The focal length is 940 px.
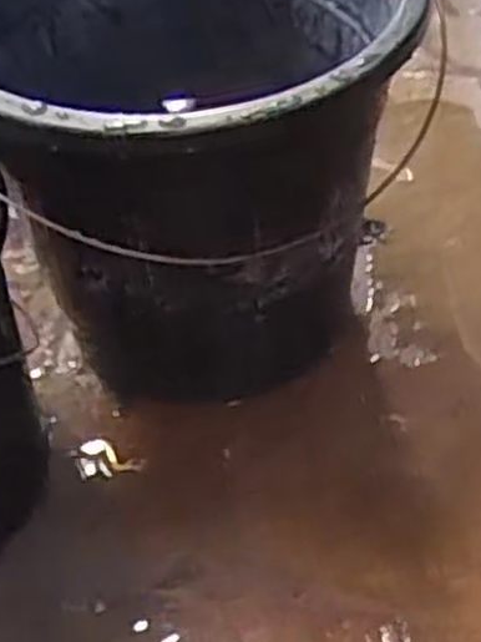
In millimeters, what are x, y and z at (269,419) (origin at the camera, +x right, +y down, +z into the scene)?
(21, 71, 671)

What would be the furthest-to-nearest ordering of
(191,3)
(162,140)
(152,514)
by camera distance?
(191,3), (152,514), (162,140)

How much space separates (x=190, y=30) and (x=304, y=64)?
88 mm

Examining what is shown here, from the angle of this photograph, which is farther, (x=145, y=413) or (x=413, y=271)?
(x=413, y=271)

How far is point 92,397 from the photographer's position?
2.350 feet

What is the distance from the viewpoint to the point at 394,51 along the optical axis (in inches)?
19.64

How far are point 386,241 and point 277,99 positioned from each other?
357 mm

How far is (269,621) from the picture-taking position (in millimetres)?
575

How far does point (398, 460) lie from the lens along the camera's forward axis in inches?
25.53

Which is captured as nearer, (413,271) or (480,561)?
(480,561)

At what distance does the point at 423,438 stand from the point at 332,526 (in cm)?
10.1

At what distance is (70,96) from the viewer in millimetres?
713

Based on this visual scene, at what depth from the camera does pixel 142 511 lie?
63.1 centimetres

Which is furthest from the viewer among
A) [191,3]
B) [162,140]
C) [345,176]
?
[191,3]

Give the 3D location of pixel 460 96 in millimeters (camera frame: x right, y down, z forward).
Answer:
(217, -220, 922)

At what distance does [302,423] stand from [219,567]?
122mm

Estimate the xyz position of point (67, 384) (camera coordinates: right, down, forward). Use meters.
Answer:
(-0.129, 0.048, 0.715)

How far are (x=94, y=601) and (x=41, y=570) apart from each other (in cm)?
4.1

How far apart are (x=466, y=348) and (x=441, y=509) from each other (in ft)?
0.48

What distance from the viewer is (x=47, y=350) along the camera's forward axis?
0.75 m

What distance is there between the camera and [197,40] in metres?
0.71

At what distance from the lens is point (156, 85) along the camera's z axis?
727 millimetres

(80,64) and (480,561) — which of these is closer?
(480,561)
